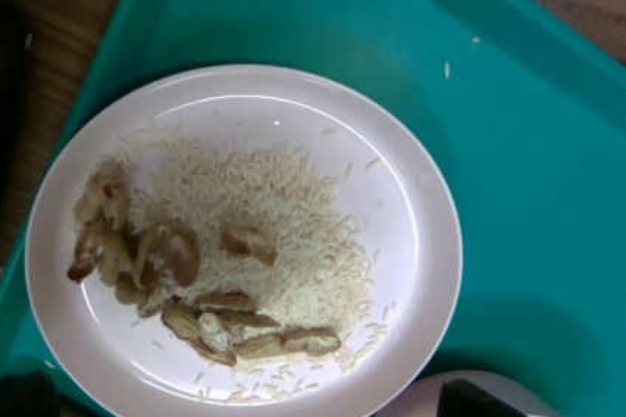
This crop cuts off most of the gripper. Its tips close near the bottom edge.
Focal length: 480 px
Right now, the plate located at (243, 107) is 12.6 cm from the gripper tips.
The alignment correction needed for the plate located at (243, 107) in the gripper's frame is 0.2 cm to the left and 3.2 cm up.
